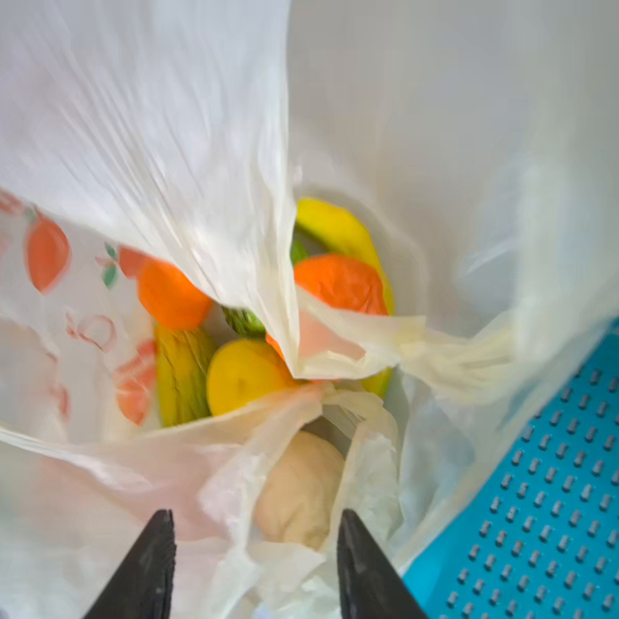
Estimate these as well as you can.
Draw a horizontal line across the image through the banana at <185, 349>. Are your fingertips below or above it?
In the image, the fingertips are below the banana at <185, 349>.
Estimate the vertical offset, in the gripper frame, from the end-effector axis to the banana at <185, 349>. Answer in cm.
The gripper's vertical error to the banana at <185, 349>, expressed in its own frame, is 3.8 centimetres down.
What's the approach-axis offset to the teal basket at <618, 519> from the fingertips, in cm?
Roughly 6.8 centimetres.
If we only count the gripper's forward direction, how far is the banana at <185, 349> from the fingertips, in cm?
15.5 centimetres or so.
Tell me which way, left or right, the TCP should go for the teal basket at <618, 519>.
Right.
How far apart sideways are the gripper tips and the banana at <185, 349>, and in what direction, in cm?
5.2 centimetres to the left or so.
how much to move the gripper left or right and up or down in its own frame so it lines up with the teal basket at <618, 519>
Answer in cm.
Go 20.8 centimetres to the right and 9.4 centimetres down.
